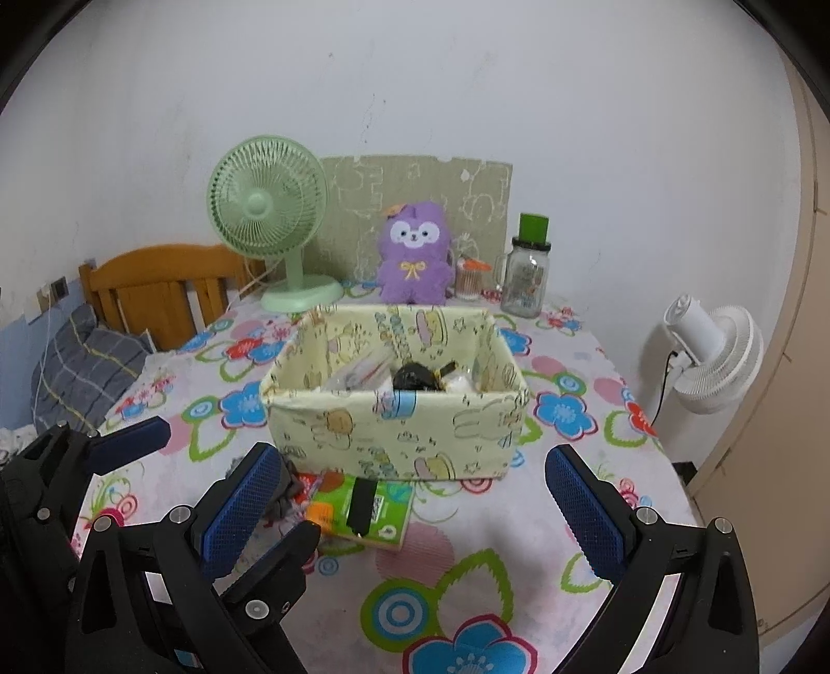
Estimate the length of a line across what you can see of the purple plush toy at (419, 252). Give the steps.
Real size ≈ 12.9 cm
Edges: (379, 251), (447, 253)
Size in pixels = sqrt((447 - 379)^2 + (253 - 251)^2) = 68 px
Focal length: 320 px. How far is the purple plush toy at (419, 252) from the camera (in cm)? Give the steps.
Distance from the camera = focal length * real size / size in pixels = 320 * 12.9 / 68 = 60.7 cm
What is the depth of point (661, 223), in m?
0.542
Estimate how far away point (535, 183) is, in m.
0.562
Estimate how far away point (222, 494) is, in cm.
7.6
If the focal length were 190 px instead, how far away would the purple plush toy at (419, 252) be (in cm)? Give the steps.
Distance from the camera = focal length * real size / size in pixels = 190 * 12.9 / 68 = 36.0 cm
